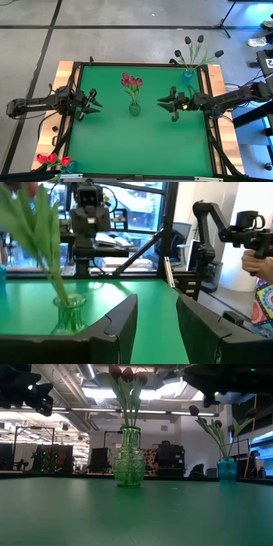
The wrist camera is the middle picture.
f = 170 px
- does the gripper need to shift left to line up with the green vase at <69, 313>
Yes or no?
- Yes.
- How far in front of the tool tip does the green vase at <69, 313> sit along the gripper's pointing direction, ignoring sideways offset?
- Only counting the approach direction, the green vase at <69, 313> is forward of the fingertip plane by 5.3 in.
